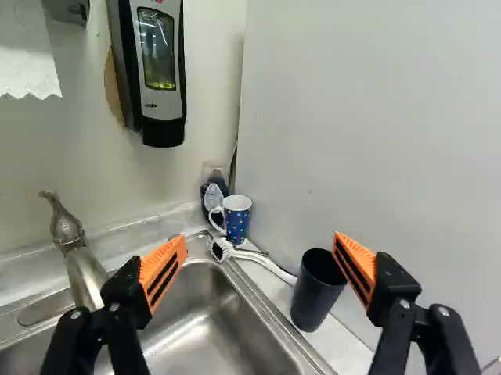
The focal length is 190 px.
If a sheet slid horizontally across the camera's lens and covered the faucet before the blue dotted mug, which side did it come in from, right or left?
A: left
B: right
Answer: A
If the black cup were pushed sideways until it fit snugly against the faucet, which way would it travel in the photo, left or right?
A: left
B: right
Answer: A
In a camera frame with z pointing forward, is the z-offset from the black cup to the blue dotted mug negative or positive?
A: positive
B: negative
Answer: A
Consider two claims. First: the faucet is farther from the lens than the blue dotted mug. Second: the blue dotted mug is farther from the lens than the faucet. Which one is wrong, the second claim or the first claim?
A: the second claim
B: the first claim
Answer: B
Drawing a vertical line through the blue dotted mug, how many of the black cup and the blue dotted mug lie strictly to its right in the picture: one or none?
A: one
B: none
Answer: A
